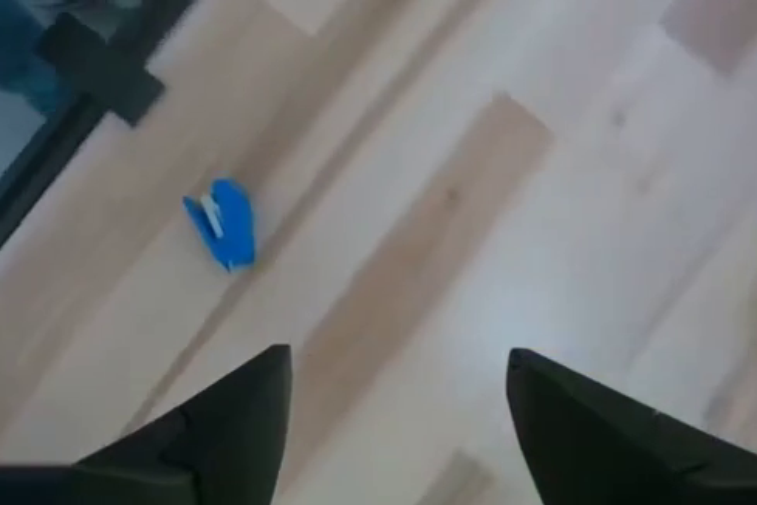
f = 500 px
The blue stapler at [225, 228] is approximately 25 millimetres in width.
